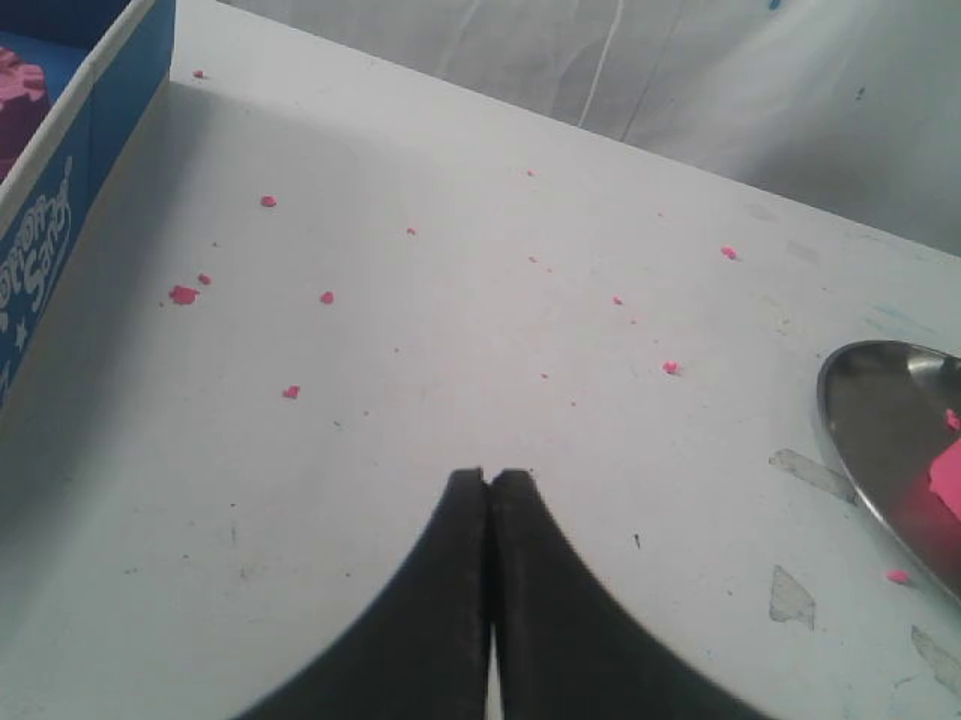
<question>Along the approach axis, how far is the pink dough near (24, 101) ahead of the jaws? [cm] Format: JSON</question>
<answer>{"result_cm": 30.6}</answer>
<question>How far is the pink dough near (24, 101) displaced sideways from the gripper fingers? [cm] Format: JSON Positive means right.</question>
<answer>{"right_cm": -23.9}</answer>
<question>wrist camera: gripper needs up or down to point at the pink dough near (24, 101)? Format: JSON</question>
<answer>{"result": "up"}</answer>
